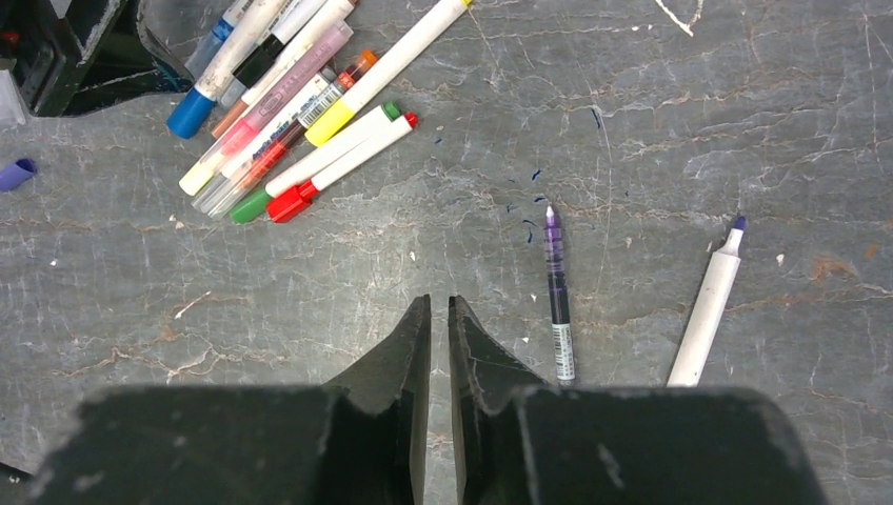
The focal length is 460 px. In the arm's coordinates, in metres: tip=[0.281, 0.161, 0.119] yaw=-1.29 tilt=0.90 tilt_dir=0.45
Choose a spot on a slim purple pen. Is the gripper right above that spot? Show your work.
Slim purple pen: pixel (553, 242)
Where the gripper would land: (483, 282)
Offset right in the picture ~ 0.039 m
Offset up in the picture ~ 0.022 m
Picture right, in the arm's axes = (cos(yaw), sin(yaw)) = (cos(-1.29), sin(-1.29)) = (0.277, -0.961)
Picture up, in the arm's axes = (-sin(yaw), cos(yaw)) = (0.961, 0.277)
Move = offset right * picture right + offset up * picture up = 0.039 * (0.277, -0.961) + 0.022 * (0.961, 0.277) = (0.032, -0.031) m
New position = tip + move = (0.281, 0.161) + (0.032, -0.031) = (0.313, 0.130) m
Distance to move = sqrt(0.032**2 + (-0.031)**2) = 0.045 m
Lined up (within 0.02 m)? 0.045 >= 0.02, so no
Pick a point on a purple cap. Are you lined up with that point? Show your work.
Purple cap: pixel (20, 170)
Where the gripper would land: (483, 282)
Offset right in the picture ~ -0.324 m
Offset up in the picture ~ 0.075 m
Picture right, in the arm's axes = (cos(yaw), sin(yaw)) = (cos(-1.29), sin(-1.29)) = (0.277, -0.961)
Picture up, in the arm's axes = (-sin(yaw), cos(yaw)) = (0.961, 0.277)
Move = offset right * picture right + offset up * picture up = -0.324 * (0.277, -0.961) + 0.075 * (0.961, 0.277) = (-0.018, 0.332) m
New position = tip + move = (0.281, 0.161) + (-0.018, 0.332) = (0.263, 0.493) m
Distance to move = sqrt((-0.018)**2 + 0.332**2) = 0.332 m
Lined up (within 0.02 m)? 0.332 >= 0.02, so no
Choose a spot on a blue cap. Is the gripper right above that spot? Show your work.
Blue cap: pixel (187, 118)
Where the gripper would land: (483, 282)
Offset right in the picture ~ -0.182 m
Offset up in the picture ~ 0.100 m
Picture right, in the arm's axes = (cos(yaw), sin(yaw)) = (cos(-1.29), sin(-1.29)) = (0.277, -0.961)
Picture up, in the arm's axes = (-sin(yaw), cos(yaw)) = (0.961, 0.277)
Move = offset right * picture right + offset up * picture up = -0.182 * (0.277, -0.961) + 0.100 * (0.961, 0.277) = (0.046, 0.203) m
New position = tip + move = (0.281, 0.161) + (0.046, 0.203) = (0.327, 0.364) m
Distance to move = sqrt(0.046**2 + 0.203**2) = 0.208 m
Lined up (within 0.02 m)? 0.208 >= 0.02, so no
